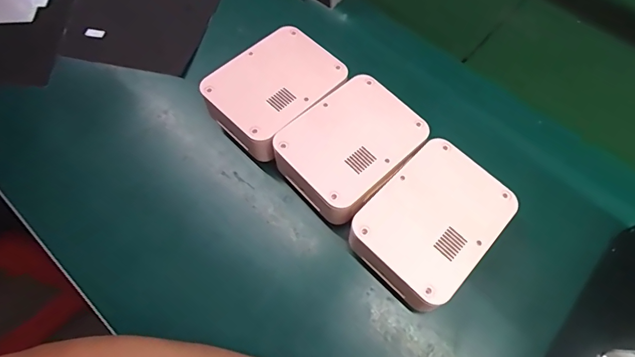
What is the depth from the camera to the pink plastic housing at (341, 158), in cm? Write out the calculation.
Edge pixels: (392, 92), (298, 190)
Actual size across the line of sight ≈ 13.5 cm
Apparent size = √((392 − 298)² + (190 − 92)²) = 136 px
Focal length ≈ 410 px
Depth = focal length × actual size / apparent size = 410 × 13.5 / 136 = 40.7 cm
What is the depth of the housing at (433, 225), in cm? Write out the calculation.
Edge pixels: (478, 164), (384, 281)
Actual size across the line of sight ≈ 13.6 cm
Apparent size = √((478 − 384)² + (281 − 164)²) = 150 px
Depth = focal length × actual size / apparent size = 410 × 13.6 / 150 = 37.2 cm
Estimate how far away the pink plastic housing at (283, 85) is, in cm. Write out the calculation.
Edge pixels: (313, 40), (227, 132)
Actual size across the line of sight ≈ 13.5 cm
Apparent size = √((313 − 227)² + (132 − 40)²) = 126 px
Depth = focal length × actual size / apparent size = 410 × 13.5 / 126 = 43.9 cm
